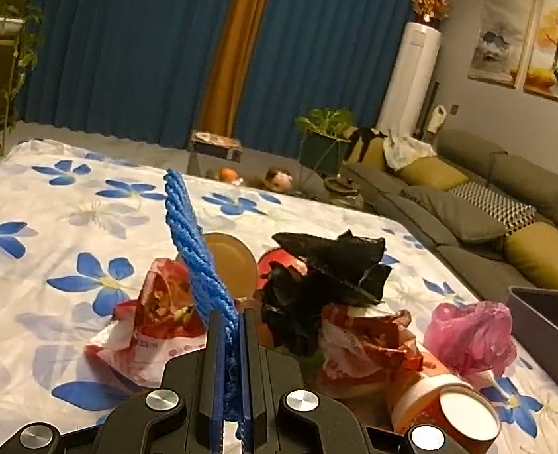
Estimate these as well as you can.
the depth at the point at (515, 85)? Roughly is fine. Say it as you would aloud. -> two hundred fifty-four centimetres
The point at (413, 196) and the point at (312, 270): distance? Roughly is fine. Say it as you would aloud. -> two hundred nineteen centimetres
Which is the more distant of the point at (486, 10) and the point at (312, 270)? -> the point at (486, 10)
